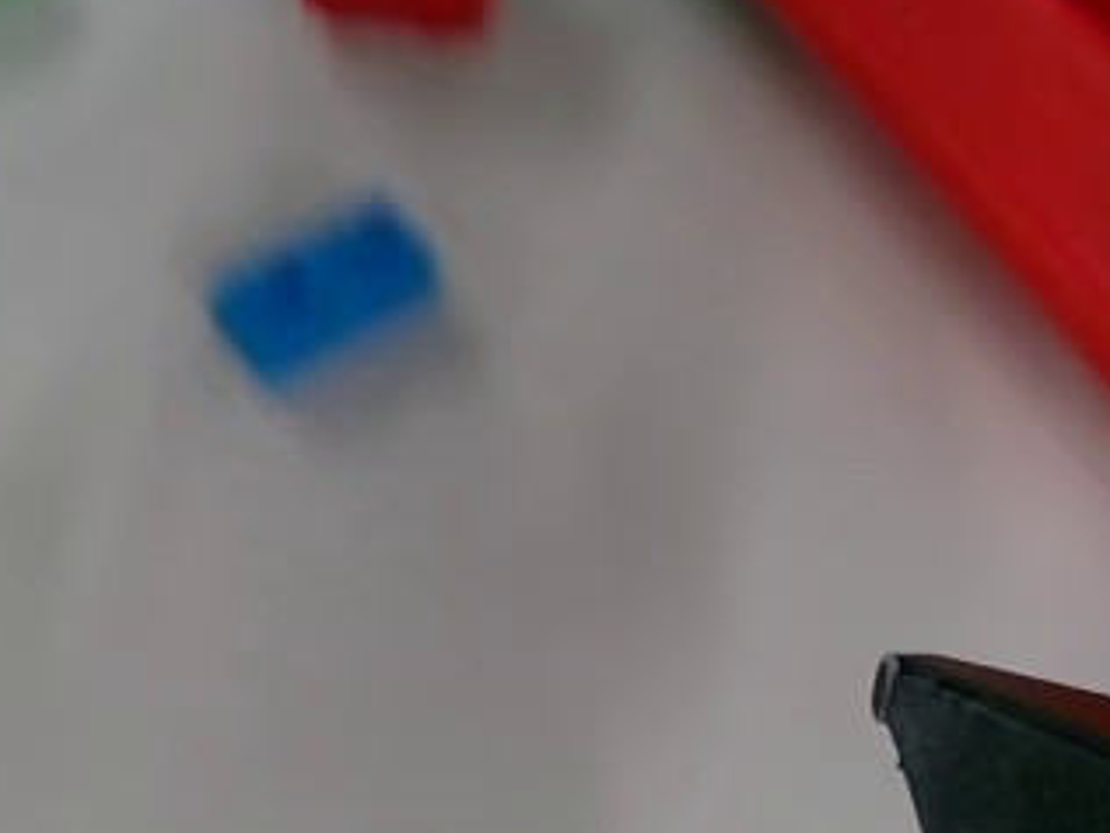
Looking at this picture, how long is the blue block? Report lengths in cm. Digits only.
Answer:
3.3
